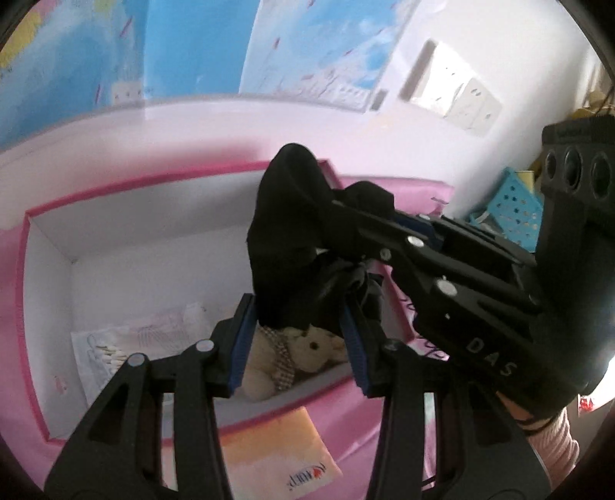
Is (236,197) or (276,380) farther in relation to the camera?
(236,197)

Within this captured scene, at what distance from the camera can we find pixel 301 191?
99 millimetres

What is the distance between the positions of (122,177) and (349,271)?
0.212 meters

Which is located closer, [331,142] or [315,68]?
[315,68]

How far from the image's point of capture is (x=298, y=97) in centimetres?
17.9

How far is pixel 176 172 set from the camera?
0.154m

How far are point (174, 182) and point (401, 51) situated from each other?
0.777 feet

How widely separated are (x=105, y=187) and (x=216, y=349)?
14.9 cm

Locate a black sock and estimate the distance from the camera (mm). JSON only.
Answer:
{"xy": [286, 231], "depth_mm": 102}

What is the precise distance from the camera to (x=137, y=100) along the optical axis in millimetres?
121

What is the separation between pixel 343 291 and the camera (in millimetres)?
104

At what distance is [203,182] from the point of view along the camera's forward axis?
0.173 meters

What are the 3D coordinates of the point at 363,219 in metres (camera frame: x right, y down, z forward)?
(0.026, -0.009, 0.093)

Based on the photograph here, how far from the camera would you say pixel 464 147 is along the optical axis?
1.075ft

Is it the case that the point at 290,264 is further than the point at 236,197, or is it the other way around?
the point at 236,197

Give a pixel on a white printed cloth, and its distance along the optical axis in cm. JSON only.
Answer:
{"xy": [127, 342], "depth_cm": 15.3}

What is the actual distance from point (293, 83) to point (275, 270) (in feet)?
0.520

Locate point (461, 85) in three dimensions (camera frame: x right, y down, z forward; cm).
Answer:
(21.0, -20.1, 19.9)

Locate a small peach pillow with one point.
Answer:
(277, 454)

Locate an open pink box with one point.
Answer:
[46,269]

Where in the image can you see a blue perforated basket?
(511, 208)

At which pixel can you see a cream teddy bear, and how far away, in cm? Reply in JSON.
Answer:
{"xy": [304, 354], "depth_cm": 17.0}

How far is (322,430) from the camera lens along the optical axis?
0.555 ft
